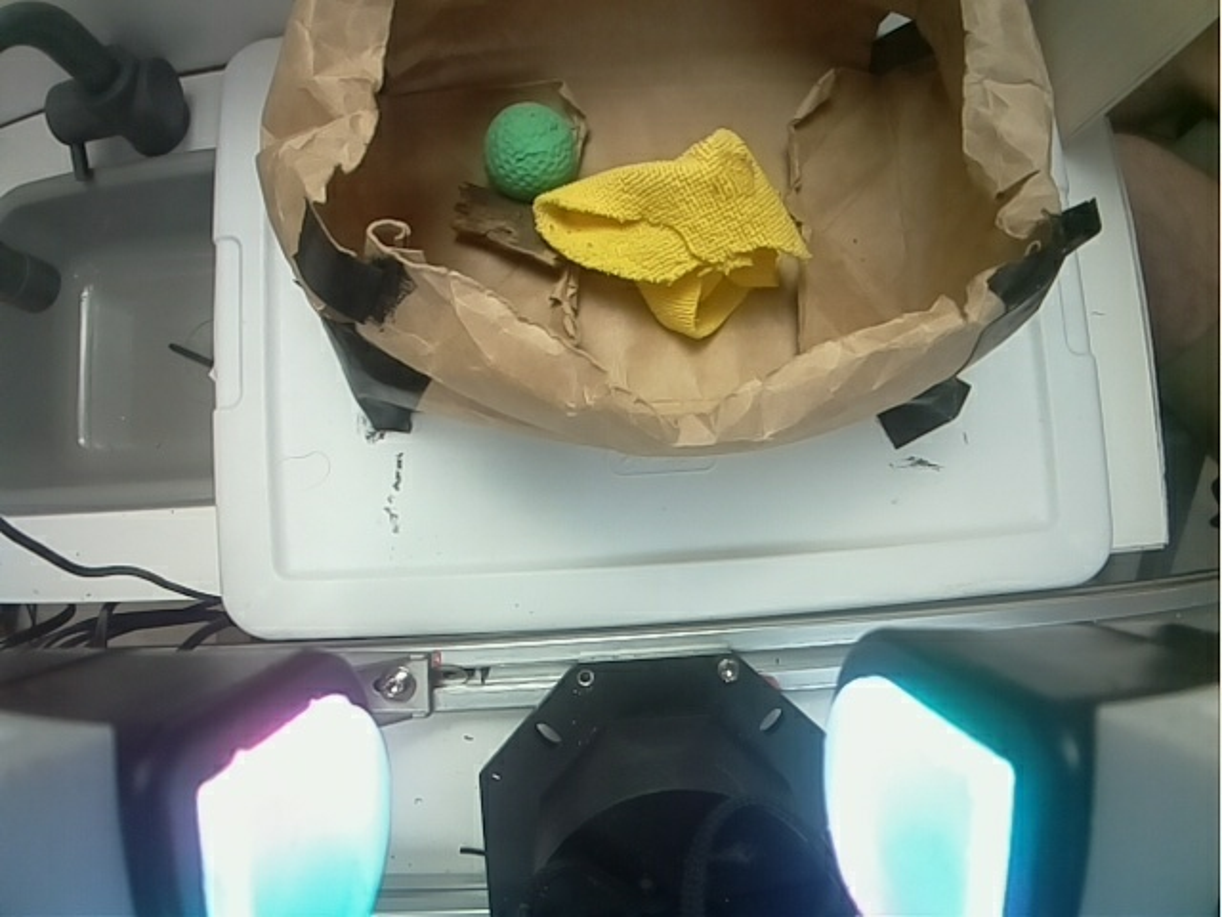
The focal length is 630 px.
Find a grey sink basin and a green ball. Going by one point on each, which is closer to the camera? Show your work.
Grey sink basin: at (104, 409), depth ≈ 36.5 cm
Green ball: at (531, 151), depth ≈ 25.3 cm
Depths: 25.3 < 36.5
Answer: green ball
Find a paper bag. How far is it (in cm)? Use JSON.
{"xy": [909, 172], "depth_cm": 27.7}
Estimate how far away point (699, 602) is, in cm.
27.2
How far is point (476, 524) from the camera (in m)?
0.28
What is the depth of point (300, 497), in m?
0.28
